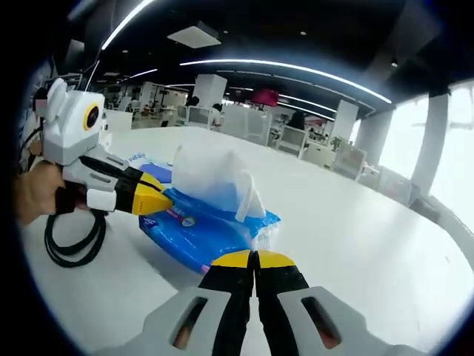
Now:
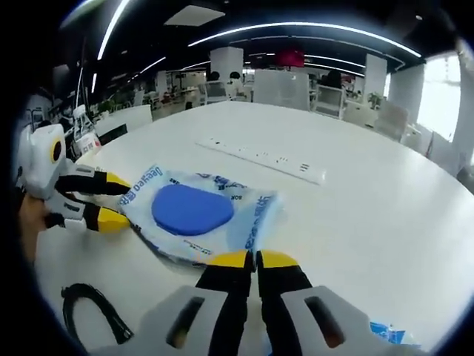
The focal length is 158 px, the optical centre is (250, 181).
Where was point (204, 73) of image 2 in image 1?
[185, 94]
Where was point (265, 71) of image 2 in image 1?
[238, 106]
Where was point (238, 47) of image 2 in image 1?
[223, 77]
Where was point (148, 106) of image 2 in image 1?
[130, 114]
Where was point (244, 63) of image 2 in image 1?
[225, 94]
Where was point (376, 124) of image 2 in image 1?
[334, 165]
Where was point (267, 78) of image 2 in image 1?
[238, 114]
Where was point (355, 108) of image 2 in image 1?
[316, 149]
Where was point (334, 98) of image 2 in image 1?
[297, 138]
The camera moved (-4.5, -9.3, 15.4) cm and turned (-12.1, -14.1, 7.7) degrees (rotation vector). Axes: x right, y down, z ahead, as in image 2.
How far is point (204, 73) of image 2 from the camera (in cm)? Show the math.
Same point in image 1: (185, 94)
Lens distortion: too large to triangulate
Depth ≈ 416.9 cm
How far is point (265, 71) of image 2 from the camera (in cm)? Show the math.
Same point in image 1: (238, 106)
Lens distortion: too large to triangulate
Depth ≈ 104.4 cm
